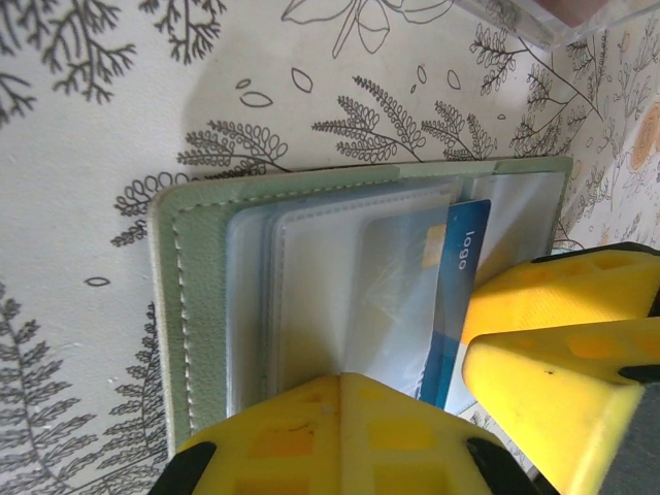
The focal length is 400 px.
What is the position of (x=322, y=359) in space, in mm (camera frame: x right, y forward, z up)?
(-2, 89, -25)

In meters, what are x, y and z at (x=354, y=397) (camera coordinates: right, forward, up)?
(0.004, 0.078, -0.029)

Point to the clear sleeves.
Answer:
(310, 299)

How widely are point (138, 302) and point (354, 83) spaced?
59 millimetres

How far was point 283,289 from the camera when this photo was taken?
7.6 cm

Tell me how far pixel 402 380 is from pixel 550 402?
0.038 metres

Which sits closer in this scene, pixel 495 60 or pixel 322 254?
pixel 322 254

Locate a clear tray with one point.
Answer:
[536, 25]

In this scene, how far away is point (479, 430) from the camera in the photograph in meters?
0.066

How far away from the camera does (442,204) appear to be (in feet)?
0.335

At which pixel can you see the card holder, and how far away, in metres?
(197, 310), 0.070 metres

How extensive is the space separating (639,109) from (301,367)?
229 millimetres

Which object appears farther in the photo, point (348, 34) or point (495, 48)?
point (495, 48)

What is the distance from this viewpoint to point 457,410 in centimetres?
15.7

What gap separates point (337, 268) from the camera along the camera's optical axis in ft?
0.274

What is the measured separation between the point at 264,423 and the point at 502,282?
0.098 metres

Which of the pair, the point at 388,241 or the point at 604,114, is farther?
the point at 604,114

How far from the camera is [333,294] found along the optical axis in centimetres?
8.5

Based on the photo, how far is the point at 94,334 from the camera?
65 millimetres

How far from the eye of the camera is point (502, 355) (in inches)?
3.98
